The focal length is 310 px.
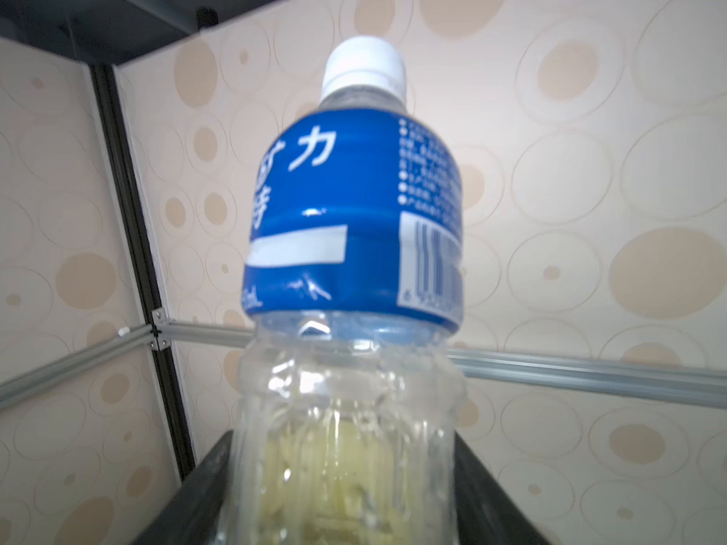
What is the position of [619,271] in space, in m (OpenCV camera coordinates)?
(0.314, -0.002, 0.404)

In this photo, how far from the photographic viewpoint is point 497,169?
0.415 m

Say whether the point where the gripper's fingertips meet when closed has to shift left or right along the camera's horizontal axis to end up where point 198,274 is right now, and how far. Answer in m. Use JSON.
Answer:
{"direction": "left", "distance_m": 0.347}

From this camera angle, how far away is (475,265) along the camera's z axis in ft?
1.487

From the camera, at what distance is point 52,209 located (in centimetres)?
50.5

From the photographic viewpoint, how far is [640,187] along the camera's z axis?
0.378 metres

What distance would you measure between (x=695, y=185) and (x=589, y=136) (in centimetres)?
11.5

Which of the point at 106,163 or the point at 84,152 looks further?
the point at 106,163

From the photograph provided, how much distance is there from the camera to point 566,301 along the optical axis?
0.429 metres

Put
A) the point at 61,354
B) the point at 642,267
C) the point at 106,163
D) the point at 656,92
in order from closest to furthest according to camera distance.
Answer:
the point at 656,92 < the point at 642,267 < the point at 61,354 < the point at 106,163

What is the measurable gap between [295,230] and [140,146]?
74.8cm

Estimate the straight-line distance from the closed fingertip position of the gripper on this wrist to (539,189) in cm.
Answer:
41.6

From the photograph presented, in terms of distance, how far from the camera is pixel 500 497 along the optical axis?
0.068 m

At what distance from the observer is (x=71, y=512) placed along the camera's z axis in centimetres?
53.9

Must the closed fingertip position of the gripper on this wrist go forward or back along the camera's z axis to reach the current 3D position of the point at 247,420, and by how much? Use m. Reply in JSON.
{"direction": "back", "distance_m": 0.034}

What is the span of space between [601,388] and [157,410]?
2.862 feet

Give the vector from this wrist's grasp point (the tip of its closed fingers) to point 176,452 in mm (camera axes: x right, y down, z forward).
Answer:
(-468, 377, 646)

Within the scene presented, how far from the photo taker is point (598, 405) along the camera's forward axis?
45.0 centimetres

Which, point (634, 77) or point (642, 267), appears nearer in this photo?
point (634, 77)

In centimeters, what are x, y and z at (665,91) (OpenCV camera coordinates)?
(32.1, -18.2, 35.2)

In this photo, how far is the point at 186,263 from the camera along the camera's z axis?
63.5 cm

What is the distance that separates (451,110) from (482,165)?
7.9 cm

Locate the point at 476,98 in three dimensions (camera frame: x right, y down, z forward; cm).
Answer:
(14.3, -20.9, 40.3)

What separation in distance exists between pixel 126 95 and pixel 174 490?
879 millimetres

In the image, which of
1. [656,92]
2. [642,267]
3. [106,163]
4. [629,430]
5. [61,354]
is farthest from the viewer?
[106,163]

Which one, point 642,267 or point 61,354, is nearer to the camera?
point 642,267

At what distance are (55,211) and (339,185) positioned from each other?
2.359ft
